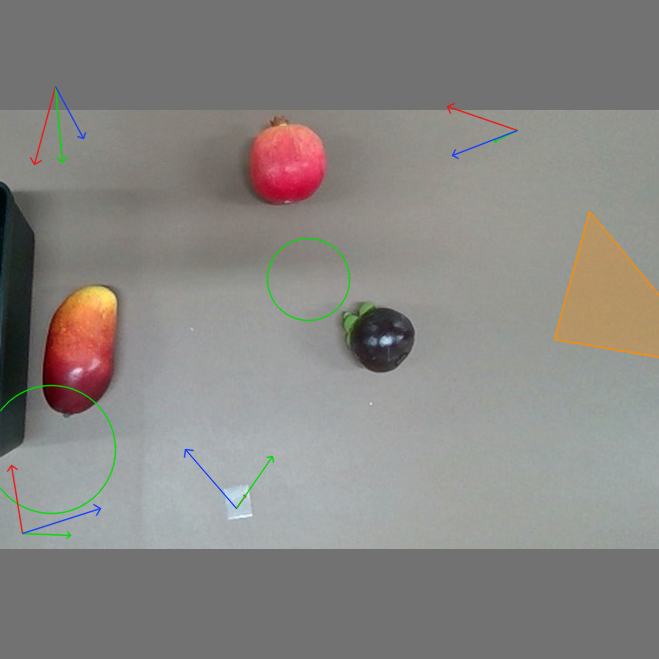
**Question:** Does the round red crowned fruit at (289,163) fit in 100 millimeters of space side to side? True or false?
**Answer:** true

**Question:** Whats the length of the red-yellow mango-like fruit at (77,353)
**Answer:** My estimate is 115 millimeters.

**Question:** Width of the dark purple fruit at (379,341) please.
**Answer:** Somewhere near 59 millimeters.

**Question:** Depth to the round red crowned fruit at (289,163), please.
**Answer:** 528 millimeters.

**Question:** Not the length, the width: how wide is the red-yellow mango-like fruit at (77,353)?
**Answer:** Close to 60 millimeters.

